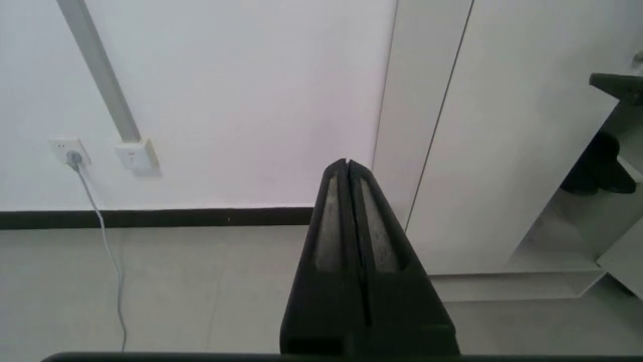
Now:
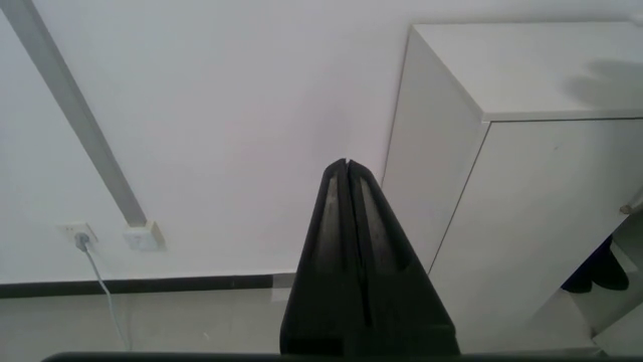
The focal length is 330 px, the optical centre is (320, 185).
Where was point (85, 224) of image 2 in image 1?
[78, 141]
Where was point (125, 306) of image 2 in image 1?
[118, 240]
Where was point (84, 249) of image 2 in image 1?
[76, 169]
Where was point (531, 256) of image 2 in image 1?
[535, 118]
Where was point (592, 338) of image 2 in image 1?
[595, 260]
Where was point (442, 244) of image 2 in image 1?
[442, 89]
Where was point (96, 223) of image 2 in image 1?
[90, 139]
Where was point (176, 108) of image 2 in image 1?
out of view
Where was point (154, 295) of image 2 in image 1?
[148, 230]
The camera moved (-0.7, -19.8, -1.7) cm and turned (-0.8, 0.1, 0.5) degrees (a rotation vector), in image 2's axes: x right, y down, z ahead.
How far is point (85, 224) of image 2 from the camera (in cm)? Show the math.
Same point in image 1: (78, 141)
Lens distortion: small
Without the rotation = (78, 141) rotated by (0.8, -0.1, -0.5) degrees = (76, 138)
Disparity in y = 138 − 224 = -86 px
Pixels from centre = 138 − 185 = -47 px
Depth = (focal length × move down − pixels from centre × move ahead) ÷ disparity = (330 × (-19.8) − (-47) × (-1.7)) ÷ (-86) = (-6534 − 79.9) ÷ (-86) = -6613.9 ÷ (-86) = 76.9 cm
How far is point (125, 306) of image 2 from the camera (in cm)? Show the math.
Same point in image 1: (118, 240)
Lens distortion: small
Without the rotation = (118, 240) rotated by (0.8, -0.1, -0.5) degrees = (118, 237)
Disparity in y = 237 − 306 = -69 px
Pixels from centre = 237 − 185 = 52 px
Depth = (focal length × move down − pixels from centre × move ahead) ÷ disparity = (330 × (-19.8) − 52 × (-1.7)) ÷ (-69) = (-6534 − (-88.4)) ÷ (-69) = -6445.6 ÷ (-69) = 93.4 cm
